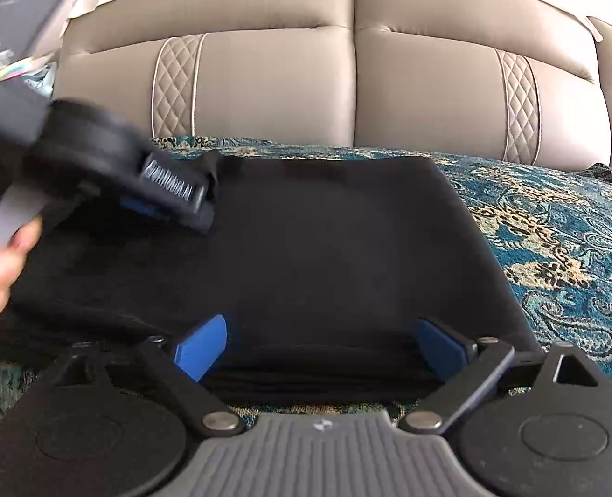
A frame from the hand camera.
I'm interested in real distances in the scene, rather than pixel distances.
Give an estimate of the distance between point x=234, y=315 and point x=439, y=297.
94 mm
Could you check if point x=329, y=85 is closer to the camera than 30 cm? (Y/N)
N
